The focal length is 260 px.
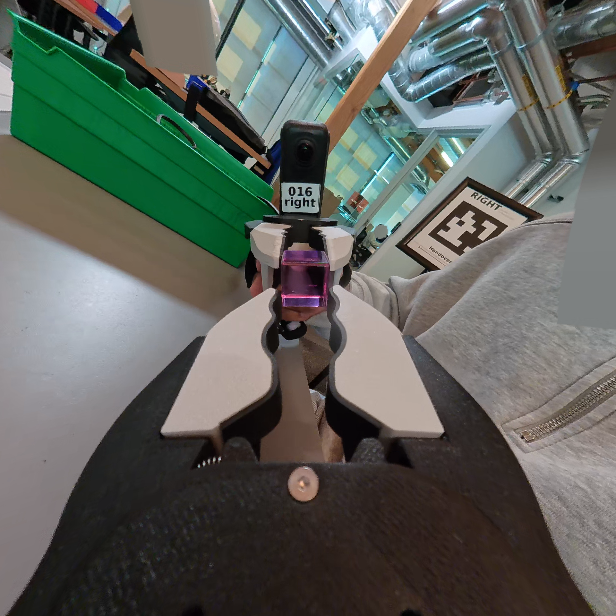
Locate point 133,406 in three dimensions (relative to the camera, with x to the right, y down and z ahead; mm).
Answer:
(-47, 26, 69)

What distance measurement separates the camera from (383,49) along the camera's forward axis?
7.388 feet

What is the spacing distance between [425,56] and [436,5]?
2.758 feet

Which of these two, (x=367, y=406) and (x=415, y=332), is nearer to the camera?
(x=367, y=406)

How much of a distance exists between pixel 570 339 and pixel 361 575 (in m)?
0.250

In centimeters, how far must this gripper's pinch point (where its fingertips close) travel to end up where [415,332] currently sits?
25.3

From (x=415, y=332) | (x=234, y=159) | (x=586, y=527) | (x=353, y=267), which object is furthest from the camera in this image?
(x=353, y=267)

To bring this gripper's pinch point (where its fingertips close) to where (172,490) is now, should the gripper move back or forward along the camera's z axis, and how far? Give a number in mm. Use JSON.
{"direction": "back", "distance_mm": 95}

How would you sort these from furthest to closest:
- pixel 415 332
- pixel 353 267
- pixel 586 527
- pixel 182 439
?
pixel 353 267 > pixel 415 332 > pixel 586 527 > pixel 182 439

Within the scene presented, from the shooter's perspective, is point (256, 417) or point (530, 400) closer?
point (256, 417)

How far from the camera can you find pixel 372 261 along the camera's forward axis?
3.260 metres

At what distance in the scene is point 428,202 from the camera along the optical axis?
2.910 m

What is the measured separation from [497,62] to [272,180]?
2.092m

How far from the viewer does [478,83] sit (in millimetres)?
3076

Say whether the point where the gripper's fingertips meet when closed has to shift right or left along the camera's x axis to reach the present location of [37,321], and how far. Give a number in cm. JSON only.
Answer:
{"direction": "left", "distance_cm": 15.8}

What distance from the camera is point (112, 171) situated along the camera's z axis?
0.956ft

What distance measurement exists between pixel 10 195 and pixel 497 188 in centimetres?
372.3

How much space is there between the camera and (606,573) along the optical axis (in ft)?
0.398

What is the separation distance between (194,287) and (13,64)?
25.2cm

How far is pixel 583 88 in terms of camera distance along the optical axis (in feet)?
7.856

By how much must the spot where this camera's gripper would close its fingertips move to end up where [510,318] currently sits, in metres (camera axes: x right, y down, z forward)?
(0.188, 0.019, 0.093)

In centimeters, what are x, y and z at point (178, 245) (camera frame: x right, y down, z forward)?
(-16.1, -7.8, 32.3)

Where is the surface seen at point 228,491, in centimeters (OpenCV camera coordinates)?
(-1.5, 3.5, 4.9)

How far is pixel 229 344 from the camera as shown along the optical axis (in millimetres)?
90

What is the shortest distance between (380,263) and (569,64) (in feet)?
7.817

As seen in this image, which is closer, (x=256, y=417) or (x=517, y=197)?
(x=256, y=417)

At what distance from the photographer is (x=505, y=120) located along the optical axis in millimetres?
2575
